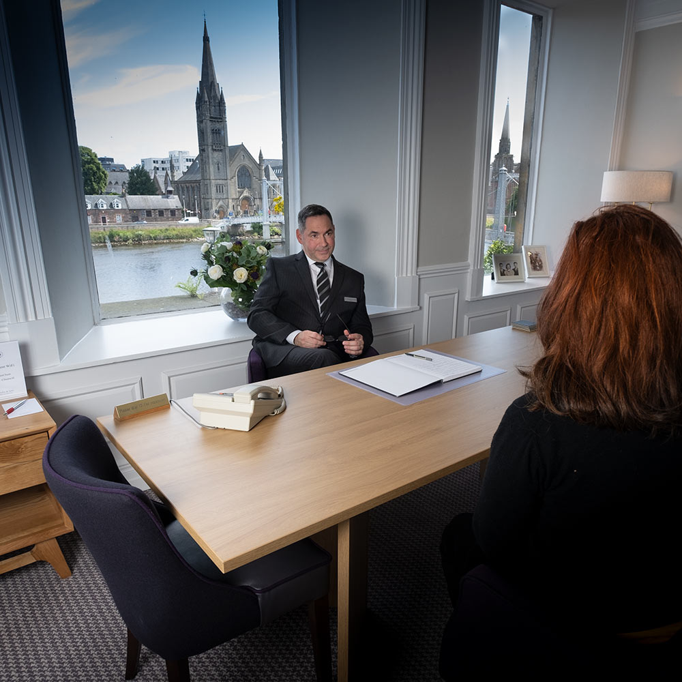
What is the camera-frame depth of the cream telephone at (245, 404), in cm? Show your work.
Edge pixels: (199, 416), (285, 401)
Physical span across the line of sight: about 26.9 cm
Apparent span = sqrt((285 - 199)^2 + (416 - 401)^2) = 87 px
Focal length: about 510 px
Distance from the camera = focal length * physical span / apparent span = 510 * 26.9 / 87 = 157.7 cm
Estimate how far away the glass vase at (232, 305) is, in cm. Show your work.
Edge pixels: (220, 293), (247, 318)
Physical span across the line of sight: about 22.9 cm
Apparent span = sqrt((247 - 220)^2 + (318 - 293)^2) = 37 px
Distance from the camera = focal length * physical span / apparent span = 510 * 22.9 / 37 = 315.6 cm
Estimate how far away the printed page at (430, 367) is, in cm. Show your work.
Edge pixels: (389, 358), (482, 368)
Physical span across the line of sight: about 38.3 cm
Apparent span = sqrt((482 - 389)^2 + (368 - 358)^2) = 94 px
Distance from the camera = focal length * physical span / apparent span = 510 * 38.3 / 94 = 207.8 cm
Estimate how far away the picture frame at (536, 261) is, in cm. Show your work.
Edge pixels: (536, 245), (536, 278)
Physical span across the line of sight: about 30.2 cm
Apparent span = 278 - 245 = 33 px
Distance from the camera = focal length * physical span / apparent span = 510 * 30.2 / 33 = 466.7 cm
